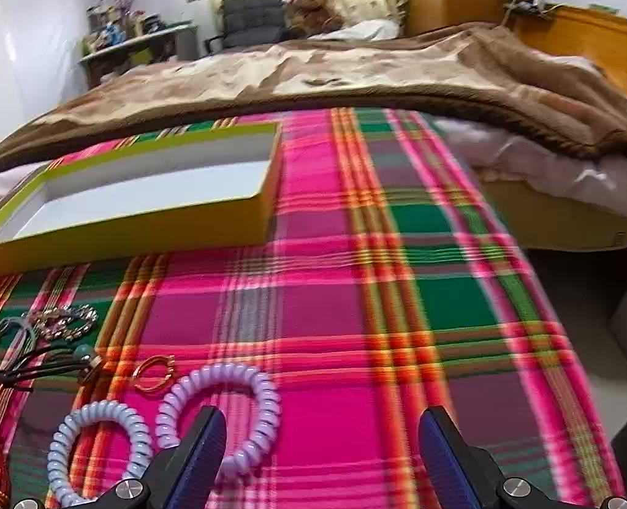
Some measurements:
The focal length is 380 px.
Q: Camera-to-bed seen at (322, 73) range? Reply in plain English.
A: The bed seen at (322, 73) is at a depth of 40 inches.
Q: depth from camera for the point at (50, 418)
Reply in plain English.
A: The distance between the lens and the point at (50, 418) is 5 inches.
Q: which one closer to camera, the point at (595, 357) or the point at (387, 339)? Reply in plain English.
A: Out of the point at (595, 357) and the point at (387, 339), closest to the camera is the point at (387, 339).
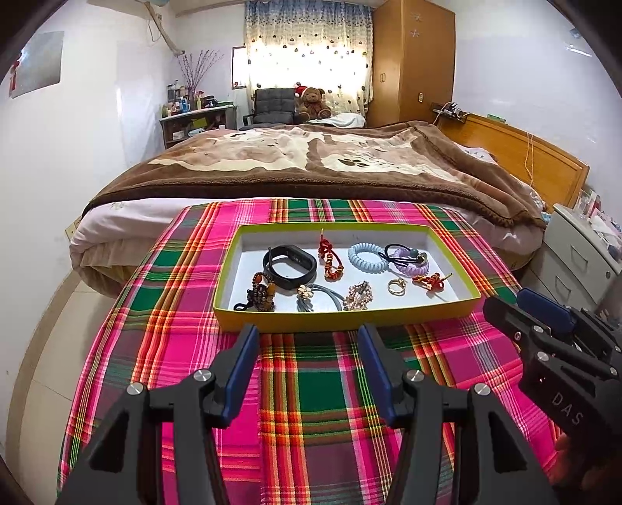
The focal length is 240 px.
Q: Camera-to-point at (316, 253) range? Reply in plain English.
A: The point at (316, 253) is at a depth of 12 inches.
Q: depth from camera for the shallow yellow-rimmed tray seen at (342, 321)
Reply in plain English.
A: The distance between the lens and the shallow yellow-rimmed tray seen at (342, 321) is 8 inches.
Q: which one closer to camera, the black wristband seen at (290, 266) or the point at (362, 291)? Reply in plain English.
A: Out of the black wristband seen at (290, 266) and the point at (362, 291), closest to the camera is the point at (362, 291).
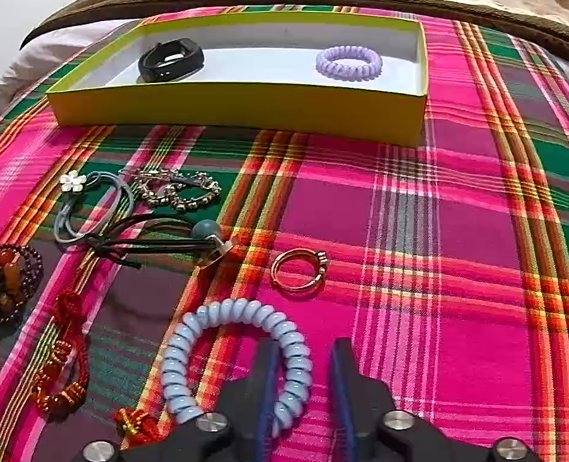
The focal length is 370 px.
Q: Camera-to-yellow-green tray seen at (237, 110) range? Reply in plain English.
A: The yellow-green tray seen at (237, 110) is at a depth of 8 inches.
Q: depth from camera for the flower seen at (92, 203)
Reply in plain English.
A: The distance between the lens and the flower seen at (92, 203) is 7 inches.
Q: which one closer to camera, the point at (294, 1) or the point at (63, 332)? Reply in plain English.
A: Out of the point at (294, 1) and the point at (63, 332), closest to the camera is the point at (63, 332).
